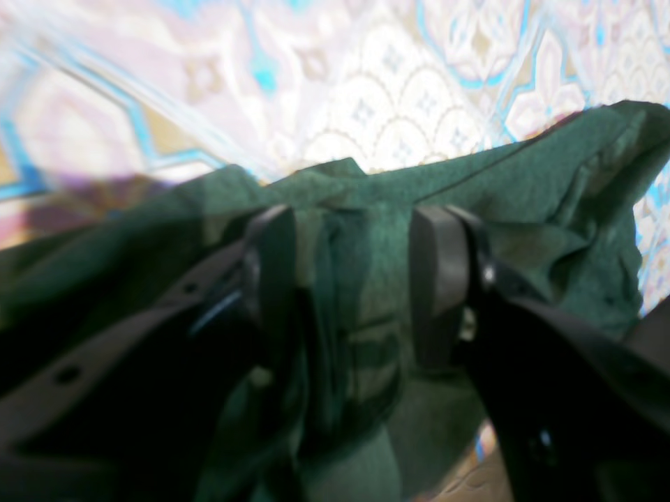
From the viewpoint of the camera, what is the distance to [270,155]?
151 millimetres

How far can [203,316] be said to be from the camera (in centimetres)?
7.8

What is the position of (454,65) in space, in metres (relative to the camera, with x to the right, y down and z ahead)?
(0.061, -0.094, 0.187)

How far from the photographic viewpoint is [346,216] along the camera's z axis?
155mm

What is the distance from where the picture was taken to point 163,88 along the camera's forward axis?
0.130 meters

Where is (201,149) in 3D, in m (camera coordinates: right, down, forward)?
(-0.047, -0.036, 0.139)

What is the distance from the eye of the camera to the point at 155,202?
129 millimetres

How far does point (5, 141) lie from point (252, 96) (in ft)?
0.243

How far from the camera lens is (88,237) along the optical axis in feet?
0.385

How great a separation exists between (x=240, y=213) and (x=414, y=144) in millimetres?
96

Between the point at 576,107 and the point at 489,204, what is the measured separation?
124mm

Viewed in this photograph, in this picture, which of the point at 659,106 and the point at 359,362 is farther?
the point at 659,106

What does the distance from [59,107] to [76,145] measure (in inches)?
0.44

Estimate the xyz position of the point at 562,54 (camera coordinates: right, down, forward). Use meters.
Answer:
(0.145, -0.125, 0.229)

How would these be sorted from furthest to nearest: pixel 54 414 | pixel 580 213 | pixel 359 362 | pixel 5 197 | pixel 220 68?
1. pixel 580 213
2. pixel 359 362
3. pixel 220 68
4. pixel 5 197
5. pixel 54 414

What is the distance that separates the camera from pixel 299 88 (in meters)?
0.151

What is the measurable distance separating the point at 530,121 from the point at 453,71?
7.3 centimetres

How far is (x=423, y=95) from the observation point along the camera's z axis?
18.2 cm

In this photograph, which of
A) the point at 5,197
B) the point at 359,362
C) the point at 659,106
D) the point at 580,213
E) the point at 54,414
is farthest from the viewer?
the point at 659,106

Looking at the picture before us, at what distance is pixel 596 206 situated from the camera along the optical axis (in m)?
0.236

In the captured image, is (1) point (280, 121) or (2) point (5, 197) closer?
(2) point (5, 197)

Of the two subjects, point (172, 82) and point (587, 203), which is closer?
point (172, 82)

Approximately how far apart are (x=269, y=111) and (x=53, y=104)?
66mm
